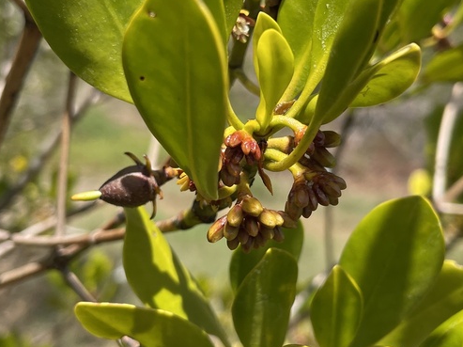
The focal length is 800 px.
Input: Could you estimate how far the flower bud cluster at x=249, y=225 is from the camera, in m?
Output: About 0.190 m.
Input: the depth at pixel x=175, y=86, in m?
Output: About 0.154 m.
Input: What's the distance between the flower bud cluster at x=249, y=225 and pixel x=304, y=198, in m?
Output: About 0.015 m.
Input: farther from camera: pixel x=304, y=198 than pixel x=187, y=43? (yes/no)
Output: Yes.
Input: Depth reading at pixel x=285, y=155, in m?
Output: About 0.189 m.
